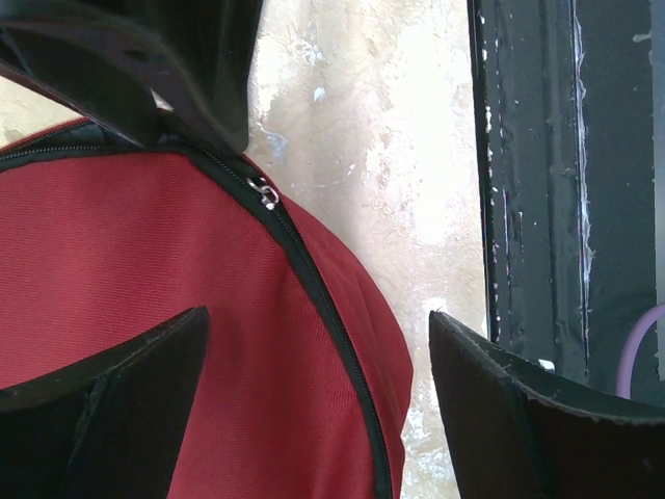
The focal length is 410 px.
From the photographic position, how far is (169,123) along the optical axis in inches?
6.86

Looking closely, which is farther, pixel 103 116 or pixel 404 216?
pixel 404 216

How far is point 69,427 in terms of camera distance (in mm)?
73

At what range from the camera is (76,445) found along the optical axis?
0.07 m

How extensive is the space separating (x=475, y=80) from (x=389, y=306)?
6.64 inches

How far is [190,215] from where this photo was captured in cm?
16.6

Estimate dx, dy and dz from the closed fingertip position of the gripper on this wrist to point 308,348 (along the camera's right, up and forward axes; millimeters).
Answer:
(-5, -17, 26)

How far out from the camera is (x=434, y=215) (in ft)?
0.94

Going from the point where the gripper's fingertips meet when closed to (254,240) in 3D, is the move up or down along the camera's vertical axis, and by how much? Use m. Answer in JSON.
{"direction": "up", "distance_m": 0.029}

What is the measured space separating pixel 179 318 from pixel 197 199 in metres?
0.06

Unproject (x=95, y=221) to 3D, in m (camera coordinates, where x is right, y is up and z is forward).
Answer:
(-0.102, 0.013, 0.167)

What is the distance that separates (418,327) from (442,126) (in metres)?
0.14

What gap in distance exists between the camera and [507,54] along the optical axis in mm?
278

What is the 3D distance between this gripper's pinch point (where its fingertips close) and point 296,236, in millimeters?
38

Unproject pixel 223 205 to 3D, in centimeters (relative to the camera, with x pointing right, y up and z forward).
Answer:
(-4.8, 2.0, 16.7)

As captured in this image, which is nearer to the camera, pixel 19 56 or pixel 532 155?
pixel 19 56

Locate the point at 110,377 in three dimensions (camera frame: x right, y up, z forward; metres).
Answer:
(-0.049, -0.027, 0.086)

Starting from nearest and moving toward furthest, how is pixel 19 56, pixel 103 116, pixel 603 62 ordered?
1. pixel 19 56
2. pixel 103 116
3. pixel 603 62

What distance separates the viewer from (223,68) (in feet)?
0.44

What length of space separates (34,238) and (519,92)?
295 millimetres

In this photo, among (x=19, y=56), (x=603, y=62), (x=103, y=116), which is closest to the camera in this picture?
(x=19, y=56)

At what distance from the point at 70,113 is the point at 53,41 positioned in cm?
19.5

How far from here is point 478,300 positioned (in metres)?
0.29

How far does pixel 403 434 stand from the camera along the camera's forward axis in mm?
295

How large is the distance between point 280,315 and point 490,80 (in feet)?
0.73

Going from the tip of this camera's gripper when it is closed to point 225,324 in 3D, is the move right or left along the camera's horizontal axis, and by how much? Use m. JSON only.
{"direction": "left", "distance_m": 0.038}
